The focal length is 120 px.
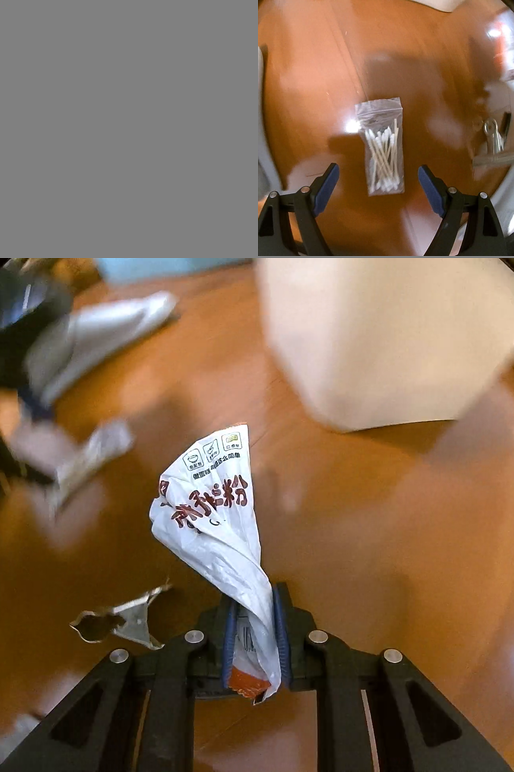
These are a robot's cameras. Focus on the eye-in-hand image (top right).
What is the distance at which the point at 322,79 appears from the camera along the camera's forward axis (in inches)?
4.23

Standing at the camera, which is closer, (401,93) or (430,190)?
(430,190)

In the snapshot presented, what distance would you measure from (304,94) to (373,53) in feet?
0.283

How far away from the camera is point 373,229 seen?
15.0 centimetres

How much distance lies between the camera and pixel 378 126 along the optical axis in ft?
0.395

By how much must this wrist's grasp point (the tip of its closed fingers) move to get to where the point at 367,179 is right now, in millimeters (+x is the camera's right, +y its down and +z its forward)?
(-10, 19, 1)

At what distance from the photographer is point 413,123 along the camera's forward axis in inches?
4.81

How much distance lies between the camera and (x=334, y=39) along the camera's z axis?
0.099m

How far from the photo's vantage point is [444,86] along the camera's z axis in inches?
4.66

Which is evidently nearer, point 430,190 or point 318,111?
point 430,190

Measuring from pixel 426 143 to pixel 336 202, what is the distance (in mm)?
143

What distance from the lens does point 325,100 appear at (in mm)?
112

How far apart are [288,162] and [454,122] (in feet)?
0.728

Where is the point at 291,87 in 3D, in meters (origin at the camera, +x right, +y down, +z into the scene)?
(-0.111, -0.050, 0.105)

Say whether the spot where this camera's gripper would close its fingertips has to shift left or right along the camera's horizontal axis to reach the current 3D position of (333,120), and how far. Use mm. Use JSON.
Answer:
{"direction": "left", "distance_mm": 43}

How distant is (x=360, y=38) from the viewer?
10.1 centimetres

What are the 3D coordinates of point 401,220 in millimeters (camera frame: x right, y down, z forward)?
(28, 145, 149)

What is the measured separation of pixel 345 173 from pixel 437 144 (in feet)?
0.360

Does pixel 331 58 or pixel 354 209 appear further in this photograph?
pixel 354 209

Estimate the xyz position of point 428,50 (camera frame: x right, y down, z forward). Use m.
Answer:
(0.050, -0.087, 0.109)

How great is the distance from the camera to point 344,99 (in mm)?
113

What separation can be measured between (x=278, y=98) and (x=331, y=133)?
93 mm

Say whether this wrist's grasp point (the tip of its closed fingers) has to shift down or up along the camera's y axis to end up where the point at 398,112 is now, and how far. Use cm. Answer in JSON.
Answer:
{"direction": "up", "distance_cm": 5.5}

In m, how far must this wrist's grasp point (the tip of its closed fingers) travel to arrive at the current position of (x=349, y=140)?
0.039

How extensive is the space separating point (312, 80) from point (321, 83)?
0.043 feet
